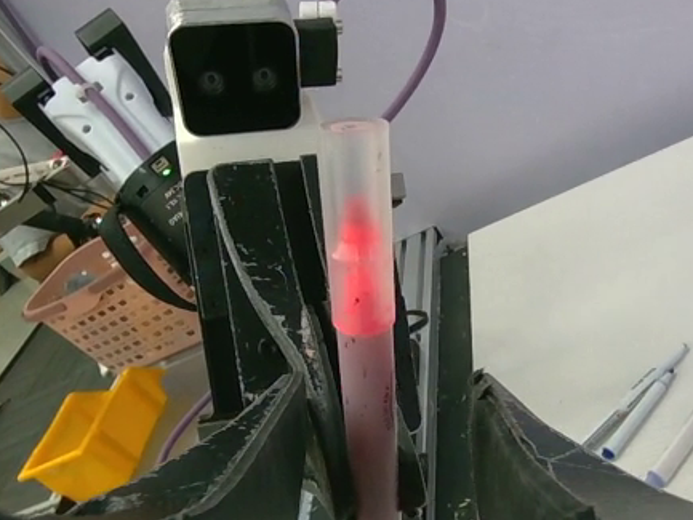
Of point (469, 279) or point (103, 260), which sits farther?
point (103, 260)

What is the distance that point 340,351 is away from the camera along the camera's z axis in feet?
0.399

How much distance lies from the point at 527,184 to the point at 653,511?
29.04 inches

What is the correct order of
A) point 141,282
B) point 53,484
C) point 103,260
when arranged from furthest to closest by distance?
1. point 103,260
2. point 53,484
3. point 141,282

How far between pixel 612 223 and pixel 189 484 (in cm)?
61.3

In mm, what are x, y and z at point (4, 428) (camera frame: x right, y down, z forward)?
(-1925, 952, 3585)

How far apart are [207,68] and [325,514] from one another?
427 millimetres

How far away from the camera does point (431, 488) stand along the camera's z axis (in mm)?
506

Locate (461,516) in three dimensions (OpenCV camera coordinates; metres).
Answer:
(0.090, 0.201, 0.469)

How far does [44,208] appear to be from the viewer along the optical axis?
2.818 feet

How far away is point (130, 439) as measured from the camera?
78.5 cm

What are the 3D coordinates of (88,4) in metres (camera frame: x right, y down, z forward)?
(-0.279, -0.277, 0.723)

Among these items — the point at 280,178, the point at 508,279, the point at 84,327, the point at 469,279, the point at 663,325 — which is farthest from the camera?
the point at 84,327

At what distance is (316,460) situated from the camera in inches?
5.60

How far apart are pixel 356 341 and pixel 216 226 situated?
104mm

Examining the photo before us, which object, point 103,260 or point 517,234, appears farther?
point 103,260

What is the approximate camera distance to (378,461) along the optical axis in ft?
0.429

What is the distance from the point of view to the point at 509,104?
713 millimetres

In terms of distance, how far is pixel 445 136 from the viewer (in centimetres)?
74.6

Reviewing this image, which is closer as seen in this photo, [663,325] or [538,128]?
[663,325]

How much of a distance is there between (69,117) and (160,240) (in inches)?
6.73

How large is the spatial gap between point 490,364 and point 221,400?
1.305 feet

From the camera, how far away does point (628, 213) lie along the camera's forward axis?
613 millimetres
